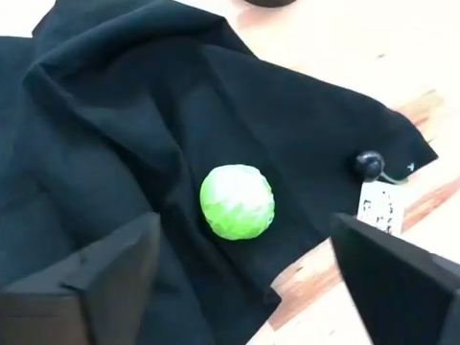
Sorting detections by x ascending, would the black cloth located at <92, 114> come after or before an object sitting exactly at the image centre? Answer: Before.
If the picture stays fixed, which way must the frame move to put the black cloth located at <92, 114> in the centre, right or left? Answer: Left.
